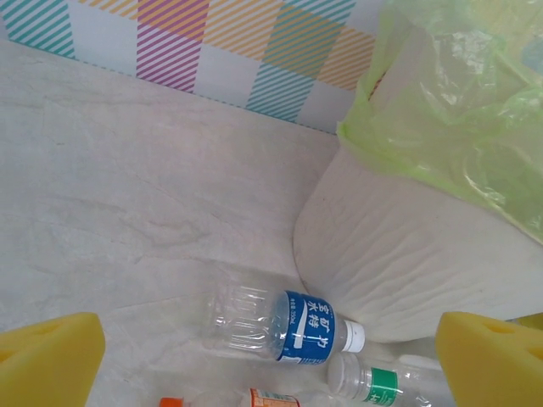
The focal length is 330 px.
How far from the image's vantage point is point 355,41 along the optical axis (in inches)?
17.95

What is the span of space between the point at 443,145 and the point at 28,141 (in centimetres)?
42.7

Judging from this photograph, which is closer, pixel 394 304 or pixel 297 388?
pixel 394 304

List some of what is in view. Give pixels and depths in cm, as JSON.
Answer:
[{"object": "blue-labelled bottle", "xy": [281, 322], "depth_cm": 30.9}]

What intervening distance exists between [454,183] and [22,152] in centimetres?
42.9

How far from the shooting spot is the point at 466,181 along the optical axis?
0.19 meters

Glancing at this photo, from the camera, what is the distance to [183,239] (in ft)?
1.25

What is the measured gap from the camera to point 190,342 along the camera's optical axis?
1.062 feet

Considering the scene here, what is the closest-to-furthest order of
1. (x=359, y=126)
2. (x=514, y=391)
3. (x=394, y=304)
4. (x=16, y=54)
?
(x=514, y=391)
(x=359, y=126)
(x=394, y=304)
(x=16, y=54)

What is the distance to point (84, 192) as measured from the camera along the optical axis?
371mm

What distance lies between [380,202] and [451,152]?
0.08 metres

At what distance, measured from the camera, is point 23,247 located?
32.1 cm

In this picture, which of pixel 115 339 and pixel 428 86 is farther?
pixel 115 339

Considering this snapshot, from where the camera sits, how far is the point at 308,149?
531 mm

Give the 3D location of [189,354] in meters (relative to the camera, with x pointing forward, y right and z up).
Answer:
(0.318, -0.074, -0.144)

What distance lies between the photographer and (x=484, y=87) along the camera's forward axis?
0.16m

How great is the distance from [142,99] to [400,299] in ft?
1.38

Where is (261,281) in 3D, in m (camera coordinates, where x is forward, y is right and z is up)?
(0.383, -0.006, -0.089)
